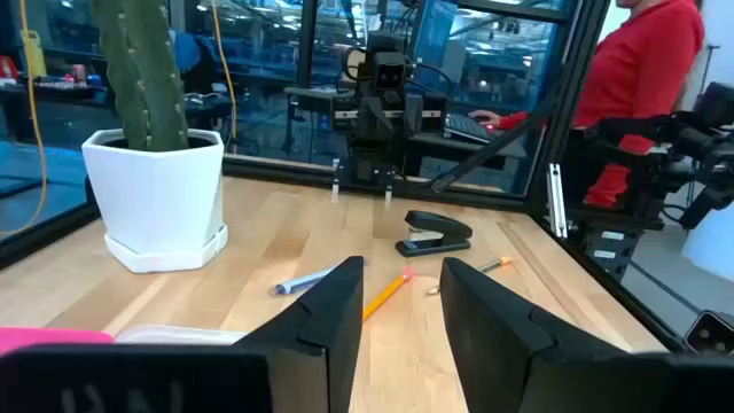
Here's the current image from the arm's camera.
**How big a vertical shift, in the gripper frame, aims the gripper at the pencil at (388, 295)? [centimeters]**
18.1 down

**Can you tell how far the pencil at (388, 295) is from the camera? [centimeters] Number only.**
42.5

